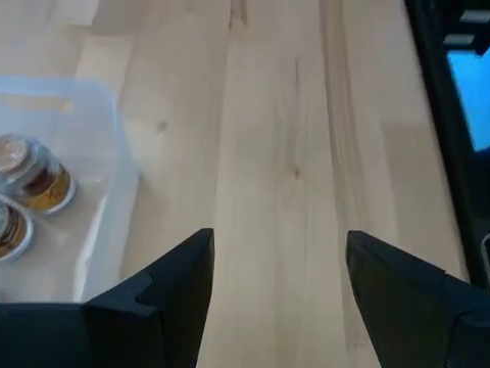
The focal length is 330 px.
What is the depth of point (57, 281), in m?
0.232
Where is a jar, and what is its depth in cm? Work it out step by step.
Position in the image: (21, 170)
Edge pixels: (10, 198), (46, 148)
Apparent size = sqrt((46 - 10)^2 + (198 - 148)^2) = 62 px
Actual size ≈ 3.9 cm
Depth = focal length * actual size / apparent size = 330 * 3.9 / 62 = 20.8 cm
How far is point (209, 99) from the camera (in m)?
0.296
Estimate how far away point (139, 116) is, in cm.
28.8
